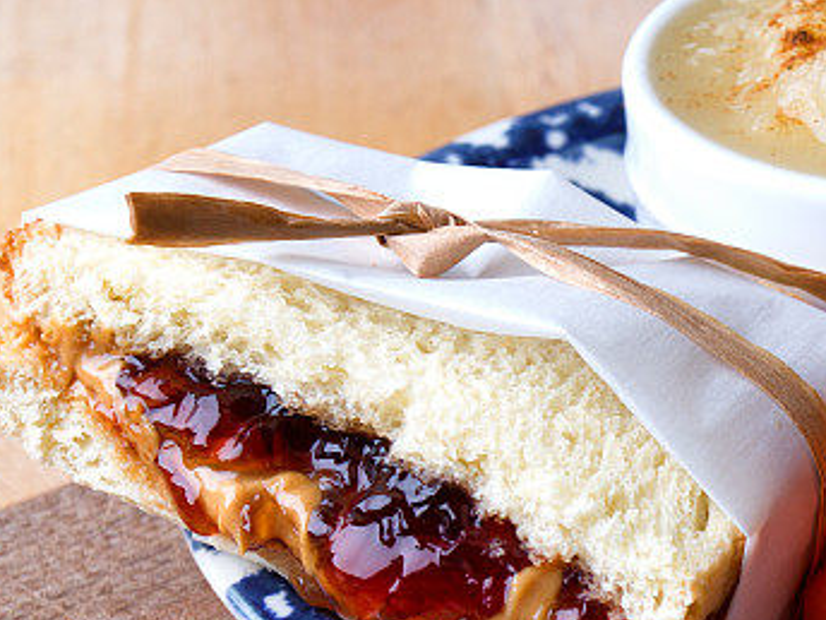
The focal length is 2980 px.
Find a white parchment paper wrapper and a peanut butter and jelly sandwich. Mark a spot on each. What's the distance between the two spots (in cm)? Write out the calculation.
White parchment paper wrapper: pixel (603, 335), depth ≈ 38.3 cm
Peanut butter and jelly sandwich: pixel (406, 462), depth ≈ 39.1 cm
Offset in the image plane ≈ 3.1 cm
Depth offset = 39.1 − 38.3 = 0.8 cm
Total distance = √(offset in the image plane² + depth offset²) = √(3.1² + 0.8²) = 3.2 cm
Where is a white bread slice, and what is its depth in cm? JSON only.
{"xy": [397, 397], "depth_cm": 39.2}
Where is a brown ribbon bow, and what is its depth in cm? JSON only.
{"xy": [551, 258], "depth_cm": 39.4}
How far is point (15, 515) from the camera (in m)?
0.445
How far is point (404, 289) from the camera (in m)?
0.391
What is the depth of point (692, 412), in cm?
38.2
